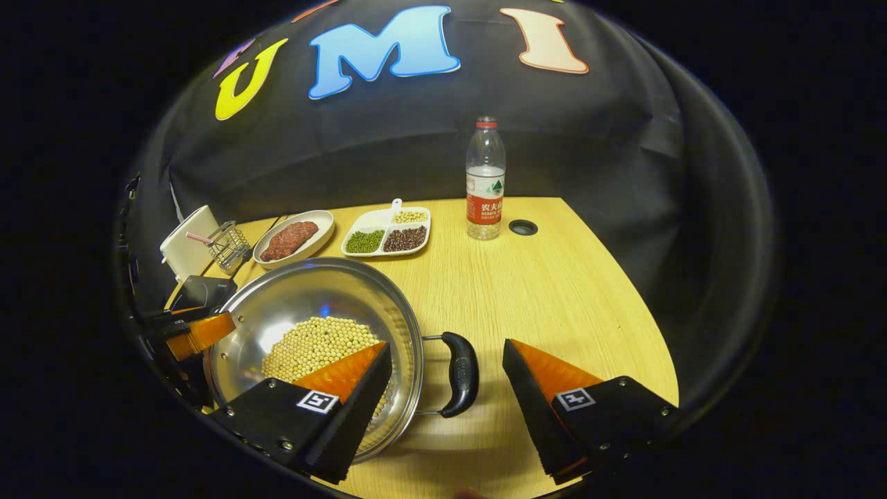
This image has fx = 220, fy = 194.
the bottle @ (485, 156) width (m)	0.05
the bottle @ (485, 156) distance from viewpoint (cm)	28
